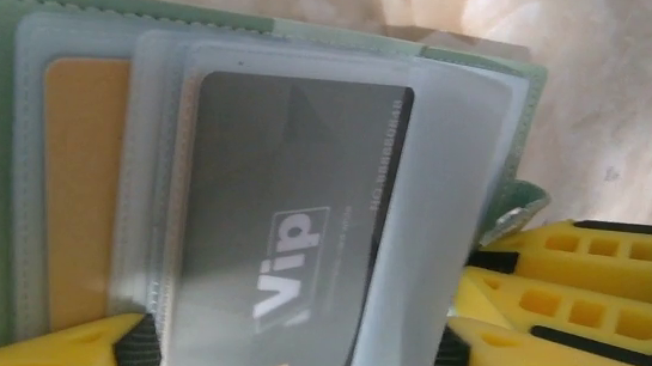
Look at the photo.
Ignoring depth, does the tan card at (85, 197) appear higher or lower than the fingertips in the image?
In the image, the tan card at (85, 197) appears higher than the fingertips.
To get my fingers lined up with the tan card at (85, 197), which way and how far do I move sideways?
Approximately 3.5 cm to the left.
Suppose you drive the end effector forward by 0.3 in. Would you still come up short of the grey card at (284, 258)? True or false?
True.
